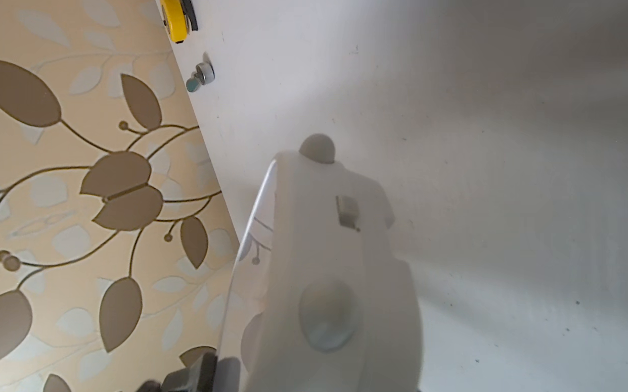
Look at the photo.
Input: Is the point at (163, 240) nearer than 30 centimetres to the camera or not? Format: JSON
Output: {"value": false}
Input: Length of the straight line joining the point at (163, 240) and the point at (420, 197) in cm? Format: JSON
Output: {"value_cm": 64.6}
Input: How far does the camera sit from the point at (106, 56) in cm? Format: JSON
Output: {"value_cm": 61.1}
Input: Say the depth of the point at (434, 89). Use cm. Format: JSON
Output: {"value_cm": 15.8}
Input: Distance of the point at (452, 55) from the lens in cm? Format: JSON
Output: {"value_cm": 14.5}
